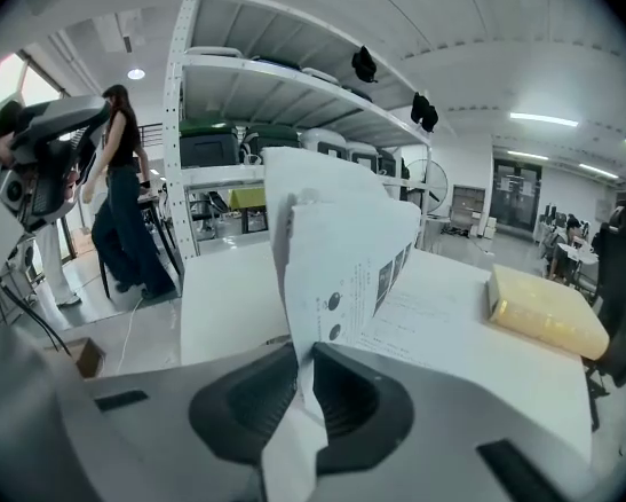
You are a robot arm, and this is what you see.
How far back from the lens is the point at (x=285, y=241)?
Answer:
~8.7 cm
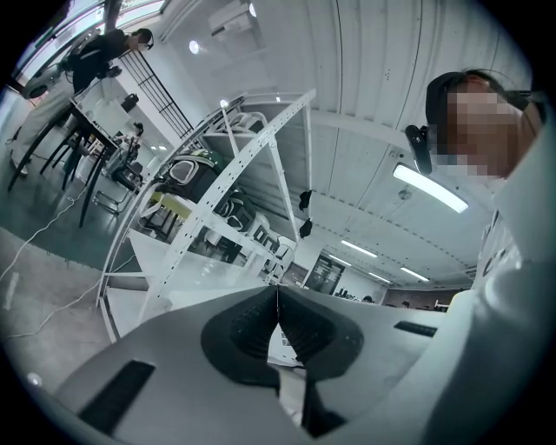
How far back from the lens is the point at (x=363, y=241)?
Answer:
~383.4 cm
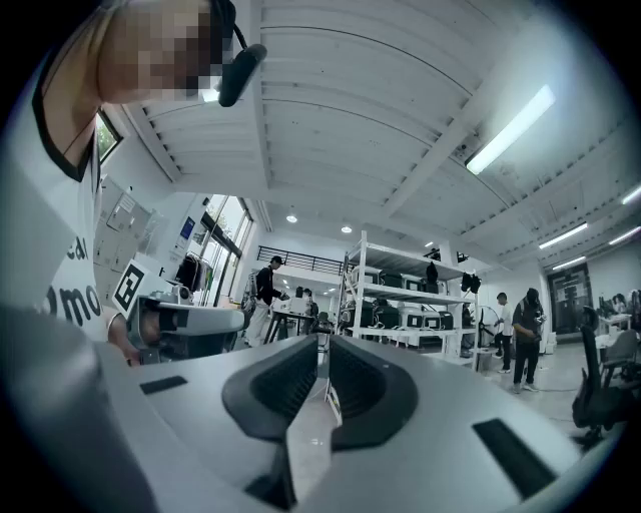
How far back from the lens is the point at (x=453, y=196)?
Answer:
~175.8 cm
